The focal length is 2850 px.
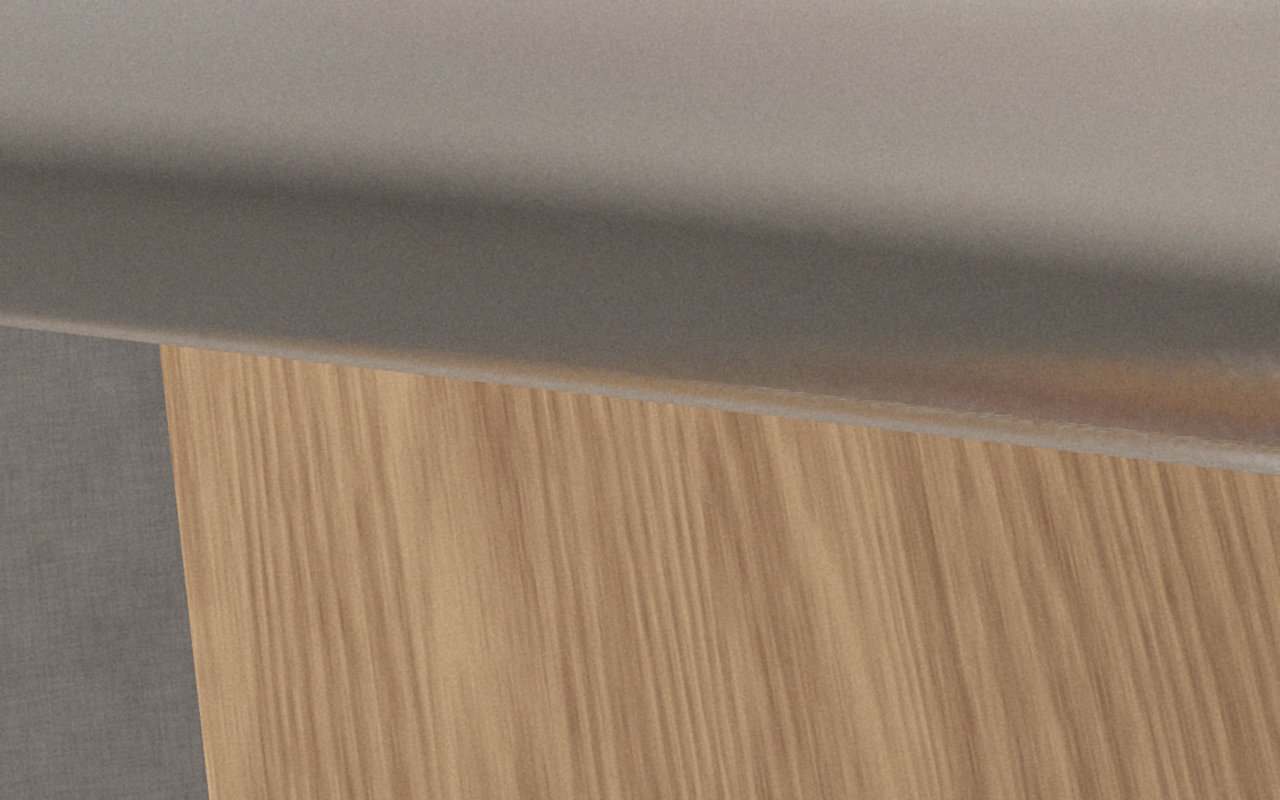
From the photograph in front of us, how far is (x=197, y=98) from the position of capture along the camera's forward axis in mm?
194

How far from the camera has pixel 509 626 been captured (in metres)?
0.707

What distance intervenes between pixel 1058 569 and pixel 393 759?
6.86 inches

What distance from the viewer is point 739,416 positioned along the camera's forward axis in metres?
0.729

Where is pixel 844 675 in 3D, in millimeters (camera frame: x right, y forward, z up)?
(51, 709, -69)

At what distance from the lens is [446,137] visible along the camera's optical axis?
0.189 m

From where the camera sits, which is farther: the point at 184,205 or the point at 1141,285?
the point at 184,205

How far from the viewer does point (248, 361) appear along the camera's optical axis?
0.725 meters

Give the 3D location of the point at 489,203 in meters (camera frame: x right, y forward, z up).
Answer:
(-0.010, 0.190, 0.013)

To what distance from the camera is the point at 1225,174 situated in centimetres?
17.2

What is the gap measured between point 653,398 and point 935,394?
1.20 inches

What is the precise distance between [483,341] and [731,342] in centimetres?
2.0

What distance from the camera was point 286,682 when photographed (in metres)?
0.698

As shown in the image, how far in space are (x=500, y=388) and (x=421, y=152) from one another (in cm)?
53.8

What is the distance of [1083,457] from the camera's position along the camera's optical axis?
0.732m

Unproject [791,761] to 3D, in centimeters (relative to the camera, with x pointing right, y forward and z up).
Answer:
(3.7, 70.1, -8.9)

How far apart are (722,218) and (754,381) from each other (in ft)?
0.060

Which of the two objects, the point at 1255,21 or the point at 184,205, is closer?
the point at 1255,21

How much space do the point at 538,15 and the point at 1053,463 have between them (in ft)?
1.844

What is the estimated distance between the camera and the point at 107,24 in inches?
7.61
